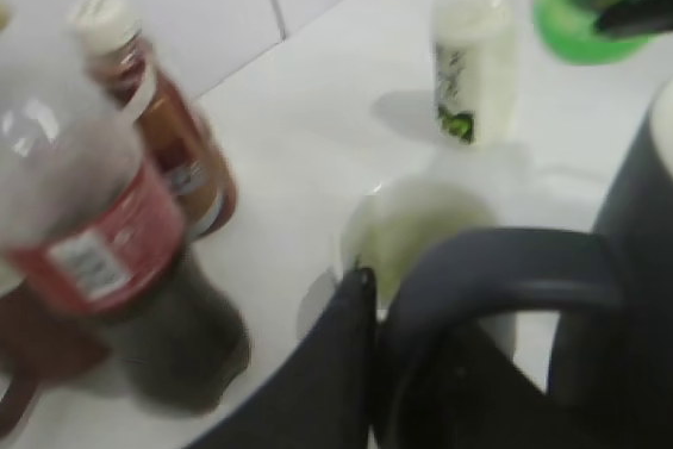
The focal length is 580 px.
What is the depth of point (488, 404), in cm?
7.2
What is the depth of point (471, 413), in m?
0.070
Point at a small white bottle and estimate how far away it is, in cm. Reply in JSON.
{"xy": [472, 20], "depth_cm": 34.4}
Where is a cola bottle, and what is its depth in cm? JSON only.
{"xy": [93, 230], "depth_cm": 20.4}
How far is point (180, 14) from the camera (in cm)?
46.0
